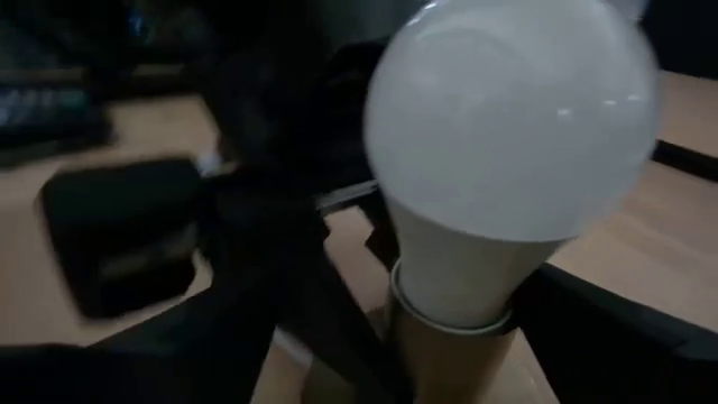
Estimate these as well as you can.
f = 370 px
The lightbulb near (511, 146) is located 5.7 cm from the end effector's fingertips.
